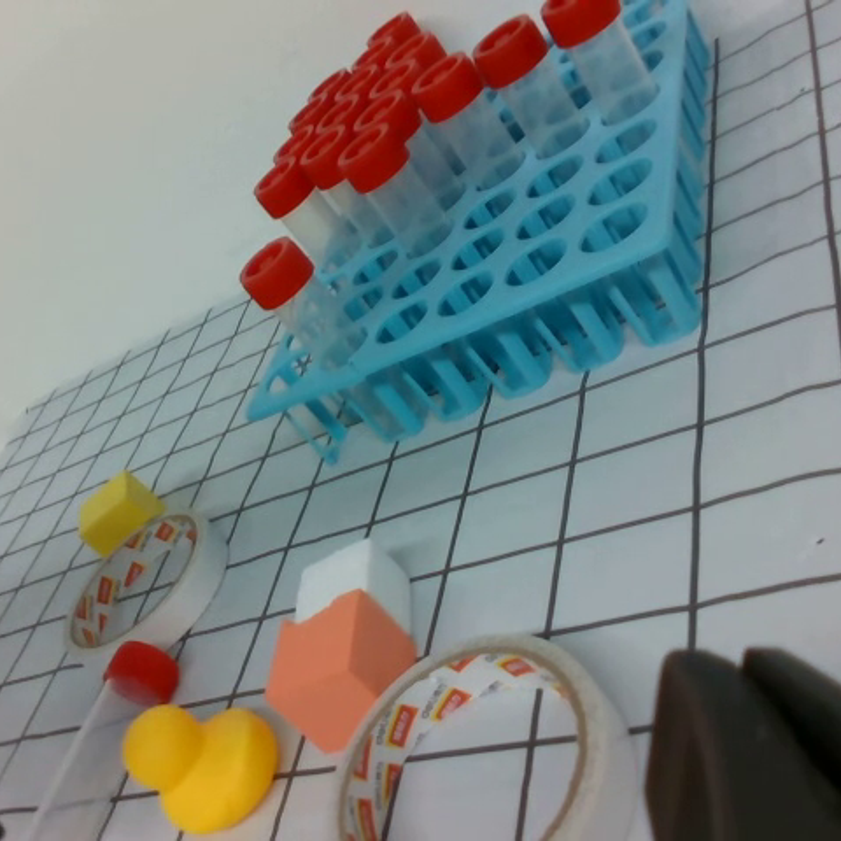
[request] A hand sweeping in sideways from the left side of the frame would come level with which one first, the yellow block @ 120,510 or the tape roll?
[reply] The yellow block
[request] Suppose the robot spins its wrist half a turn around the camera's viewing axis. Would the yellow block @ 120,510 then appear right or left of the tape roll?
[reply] Right
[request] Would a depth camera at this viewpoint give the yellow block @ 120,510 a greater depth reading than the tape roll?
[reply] Yes
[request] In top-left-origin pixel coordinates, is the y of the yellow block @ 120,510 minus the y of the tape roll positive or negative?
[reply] Negative
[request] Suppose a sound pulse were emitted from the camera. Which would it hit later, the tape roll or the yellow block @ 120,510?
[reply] The yellow block
